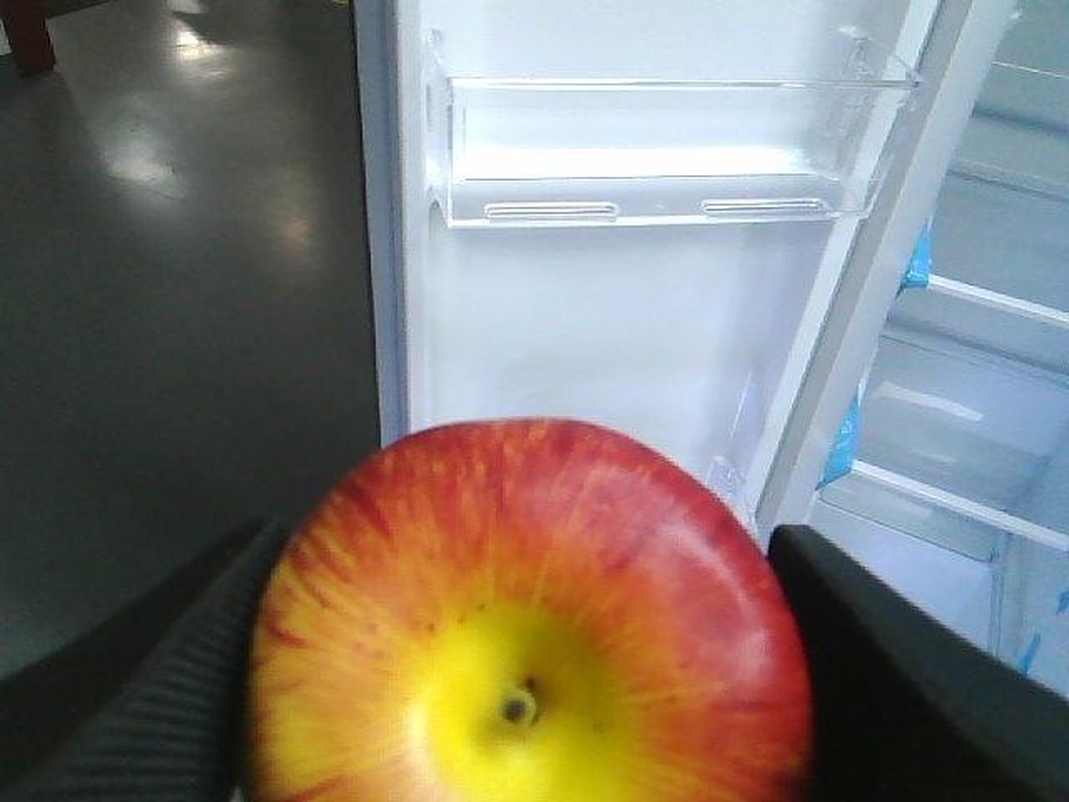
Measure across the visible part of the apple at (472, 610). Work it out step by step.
Actual size ≈ 5.9 cm
Opposite edges: (261, 610), (789, 610)
Apparent size = 789 - 261 = 528 px
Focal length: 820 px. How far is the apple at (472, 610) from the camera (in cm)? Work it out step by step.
Depth = focal length × actual size / apparent size = 820 × 5.9 / 528 = 9.2 cm
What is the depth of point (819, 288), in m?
0.609
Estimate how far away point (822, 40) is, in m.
0.510
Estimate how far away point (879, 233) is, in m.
0.593
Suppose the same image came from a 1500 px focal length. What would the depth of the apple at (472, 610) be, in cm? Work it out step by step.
Depth = focal length × actual size / apparent size = 1500 × 5.9 / 528 = 16.8 cm
